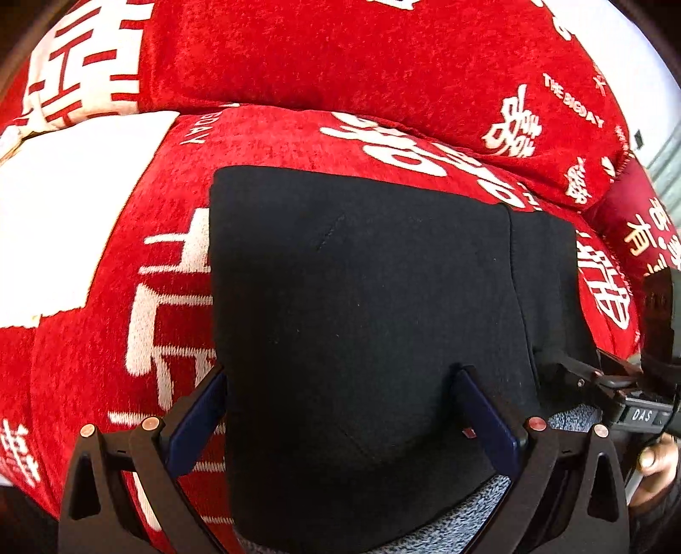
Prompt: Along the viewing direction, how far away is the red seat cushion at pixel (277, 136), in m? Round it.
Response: The red seat cushion at pixel (277, 136) sits about 0.27 metres away.

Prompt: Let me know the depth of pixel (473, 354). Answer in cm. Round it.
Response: Its depth is about 14 centimetres.

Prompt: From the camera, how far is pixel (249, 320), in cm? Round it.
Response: That's 12 centimetres.

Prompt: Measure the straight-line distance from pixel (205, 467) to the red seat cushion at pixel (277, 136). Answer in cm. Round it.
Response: Just about 32 centimetres.

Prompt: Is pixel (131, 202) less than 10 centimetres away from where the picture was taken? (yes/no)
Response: no

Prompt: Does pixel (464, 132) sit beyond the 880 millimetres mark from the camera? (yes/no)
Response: no

